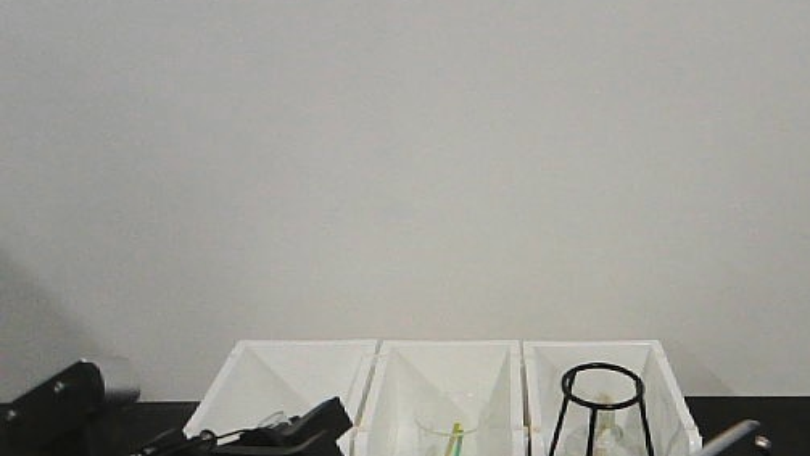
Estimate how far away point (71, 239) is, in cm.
89.3
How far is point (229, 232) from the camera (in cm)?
89.7
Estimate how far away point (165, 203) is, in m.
0.882
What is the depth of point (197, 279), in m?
0.922
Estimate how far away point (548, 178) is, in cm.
87.5
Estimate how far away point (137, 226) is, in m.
0.900
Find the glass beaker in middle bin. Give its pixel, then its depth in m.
(437, 424), 0.902 m
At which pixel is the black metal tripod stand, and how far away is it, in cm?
(567, 381), 88.7 cm
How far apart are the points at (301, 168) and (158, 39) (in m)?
0.188
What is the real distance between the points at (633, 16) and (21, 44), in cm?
62.2
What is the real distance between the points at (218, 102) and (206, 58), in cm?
4.5
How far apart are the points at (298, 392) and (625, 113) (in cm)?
47.7
